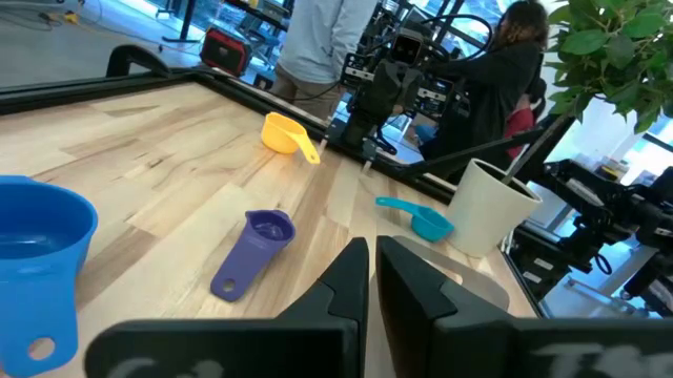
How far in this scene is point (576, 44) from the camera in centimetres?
46.0

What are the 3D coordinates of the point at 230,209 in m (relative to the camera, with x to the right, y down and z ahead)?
(-0.129, 0.020, 0.404)

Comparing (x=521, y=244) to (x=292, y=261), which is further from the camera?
(x=521, y=244)

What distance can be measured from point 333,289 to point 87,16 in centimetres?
463.5

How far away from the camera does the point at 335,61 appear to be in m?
1.290

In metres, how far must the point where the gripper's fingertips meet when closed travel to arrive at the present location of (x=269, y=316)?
0.220

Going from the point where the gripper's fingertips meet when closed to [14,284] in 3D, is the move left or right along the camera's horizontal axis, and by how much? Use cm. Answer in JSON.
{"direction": "left", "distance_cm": 17.9}

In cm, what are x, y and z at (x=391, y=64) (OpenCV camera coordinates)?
(8.3, -20.5, 54.5)

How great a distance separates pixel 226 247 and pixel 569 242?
2.743 ft

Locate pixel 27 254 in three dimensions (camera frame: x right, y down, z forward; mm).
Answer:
(-227, 45, 245)

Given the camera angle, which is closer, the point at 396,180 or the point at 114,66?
the point at 114,66

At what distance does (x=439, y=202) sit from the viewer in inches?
30.71

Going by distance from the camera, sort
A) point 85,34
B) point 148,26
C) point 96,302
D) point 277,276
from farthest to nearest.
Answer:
1. point 148,26
2. point 85,34
3. point 277,276
4. point 96,302

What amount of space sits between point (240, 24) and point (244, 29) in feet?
0.250

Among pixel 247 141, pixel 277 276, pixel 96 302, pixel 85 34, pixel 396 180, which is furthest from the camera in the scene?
pixel 85 34

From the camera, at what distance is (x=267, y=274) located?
0.340 m

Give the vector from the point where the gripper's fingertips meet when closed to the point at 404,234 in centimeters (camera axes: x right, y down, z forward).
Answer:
(9.5, 4.9, 44.3)

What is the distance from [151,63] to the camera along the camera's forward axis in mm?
627

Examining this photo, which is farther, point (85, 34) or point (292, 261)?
point (85, 34)

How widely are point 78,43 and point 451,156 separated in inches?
138.13

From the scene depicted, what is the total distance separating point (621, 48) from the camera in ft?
1.388

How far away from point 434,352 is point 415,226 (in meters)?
0.532

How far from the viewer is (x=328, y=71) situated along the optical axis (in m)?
1.324

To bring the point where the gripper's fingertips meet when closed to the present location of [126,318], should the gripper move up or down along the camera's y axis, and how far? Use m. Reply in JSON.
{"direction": "down", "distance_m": 0.071}

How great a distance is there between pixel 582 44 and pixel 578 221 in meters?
0.516

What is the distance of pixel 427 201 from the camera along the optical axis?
29.25 inches

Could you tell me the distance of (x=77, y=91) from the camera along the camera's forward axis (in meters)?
0.444
